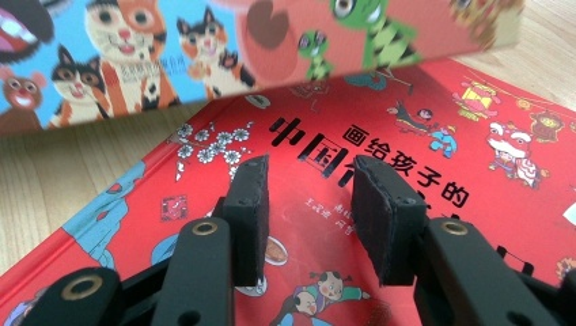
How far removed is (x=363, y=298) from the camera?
0.095m

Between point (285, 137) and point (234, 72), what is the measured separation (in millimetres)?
36

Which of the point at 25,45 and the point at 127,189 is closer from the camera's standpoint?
the point at 25,45

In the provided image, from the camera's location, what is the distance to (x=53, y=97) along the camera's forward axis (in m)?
0.100

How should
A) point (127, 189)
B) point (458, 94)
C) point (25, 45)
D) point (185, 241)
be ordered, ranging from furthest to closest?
point (458, 94) → point (127, 189) → point (25, 45) → point (185, 241)

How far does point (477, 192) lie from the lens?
11.4 cm

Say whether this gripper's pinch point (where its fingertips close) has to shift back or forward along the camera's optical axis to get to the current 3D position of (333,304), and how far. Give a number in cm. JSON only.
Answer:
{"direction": "back", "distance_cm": 1.8}

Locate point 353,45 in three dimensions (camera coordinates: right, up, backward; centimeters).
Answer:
(2.4, 4.3, -10.8)

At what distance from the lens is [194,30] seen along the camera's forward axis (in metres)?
0.099

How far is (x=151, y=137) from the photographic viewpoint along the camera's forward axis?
5.59 inches

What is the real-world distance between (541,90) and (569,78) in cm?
2.1

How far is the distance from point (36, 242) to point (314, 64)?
12.9cm

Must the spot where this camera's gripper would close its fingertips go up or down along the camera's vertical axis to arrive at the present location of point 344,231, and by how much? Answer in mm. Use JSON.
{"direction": "down", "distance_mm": 18}

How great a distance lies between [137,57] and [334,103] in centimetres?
8.2

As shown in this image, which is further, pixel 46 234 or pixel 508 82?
pixel 508 82

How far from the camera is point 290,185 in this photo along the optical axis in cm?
11.6

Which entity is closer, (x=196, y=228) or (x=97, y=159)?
(x=196, y=228)

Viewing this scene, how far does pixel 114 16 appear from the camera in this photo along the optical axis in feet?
0.307

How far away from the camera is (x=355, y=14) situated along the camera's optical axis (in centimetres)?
10.4

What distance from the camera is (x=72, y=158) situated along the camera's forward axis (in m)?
0.136

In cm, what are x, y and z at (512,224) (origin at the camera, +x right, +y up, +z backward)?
(8.3, -2.3, -10.7)

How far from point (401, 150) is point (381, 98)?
29 millimetres

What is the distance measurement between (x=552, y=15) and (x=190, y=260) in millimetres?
256

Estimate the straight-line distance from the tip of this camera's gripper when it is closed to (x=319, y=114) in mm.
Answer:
36

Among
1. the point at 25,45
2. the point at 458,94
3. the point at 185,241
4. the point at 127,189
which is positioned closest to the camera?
the point at 185,241

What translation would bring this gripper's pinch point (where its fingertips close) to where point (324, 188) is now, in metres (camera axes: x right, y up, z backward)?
(0.005, -0.003, -0.003)

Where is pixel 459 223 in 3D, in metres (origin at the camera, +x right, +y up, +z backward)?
(0.038, -0.013, -0.064)
